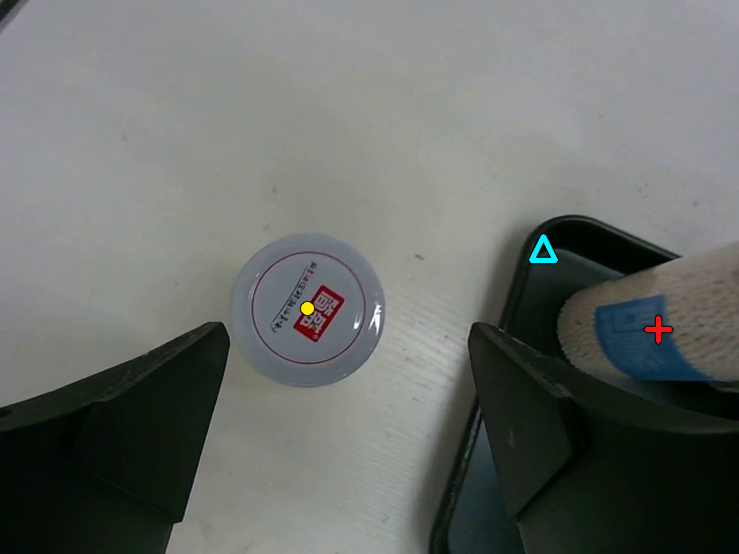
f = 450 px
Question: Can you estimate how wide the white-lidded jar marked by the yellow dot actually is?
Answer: About 6.0 cm.

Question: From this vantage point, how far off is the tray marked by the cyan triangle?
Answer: About 29.3 cm.

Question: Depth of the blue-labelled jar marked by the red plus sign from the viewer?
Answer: About 20.3 cm.

